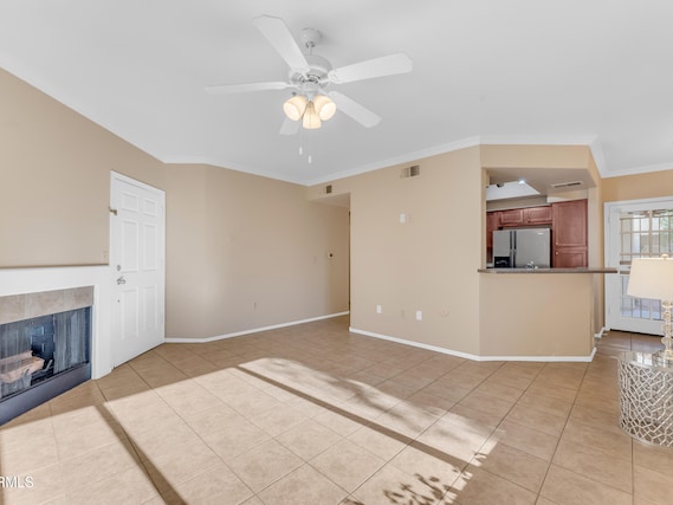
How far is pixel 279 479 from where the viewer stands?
1.75m

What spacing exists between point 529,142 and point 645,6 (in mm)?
1995

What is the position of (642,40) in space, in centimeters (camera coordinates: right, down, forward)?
(203, -141, 216)

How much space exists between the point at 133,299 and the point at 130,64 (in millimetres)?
2615

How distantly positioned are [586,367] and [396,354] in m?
2.04

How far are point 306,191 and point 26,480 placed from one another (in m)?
5.07

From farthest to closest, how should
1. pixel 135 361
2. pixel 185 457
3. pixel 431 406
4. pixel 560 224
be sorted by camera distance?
pixel 560 224, pixel 135 361, pixel 431 406, pixel 185 457

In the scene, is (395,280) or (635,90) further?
(395,280)

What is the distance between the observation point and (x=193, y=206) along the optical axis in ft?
14.7

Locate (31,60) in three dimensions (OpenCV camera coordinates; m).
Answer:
(-2.25, -1.41, 2.26)

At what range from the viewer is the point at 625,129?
362cm

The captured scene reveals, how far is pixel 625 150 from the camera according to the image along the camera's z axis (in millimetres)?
4295

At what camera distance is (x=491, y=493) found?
167cm

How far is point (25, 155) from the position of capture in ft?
7.87

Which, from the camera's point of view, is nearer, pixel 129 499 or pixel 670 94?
pixel 129 499

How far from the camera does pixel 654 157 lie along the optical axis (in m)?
4.58

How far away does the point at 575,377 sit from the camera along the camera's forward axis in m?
3.26

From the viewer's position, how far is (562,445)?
2110mm

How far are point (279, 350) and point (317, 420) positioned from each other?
6.03 ft

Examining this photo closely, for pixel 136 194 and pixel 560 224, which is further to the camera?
pixel 560 224

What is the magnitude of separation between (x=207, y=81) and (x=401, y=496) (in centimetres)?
314

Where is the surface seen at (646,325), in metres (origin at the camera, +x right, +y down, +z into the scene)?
(4.85, 1.15, 5.10)

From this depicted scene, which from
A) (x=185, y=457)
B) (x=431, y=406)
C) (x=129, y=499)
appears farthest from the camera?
(x=431, y=406)
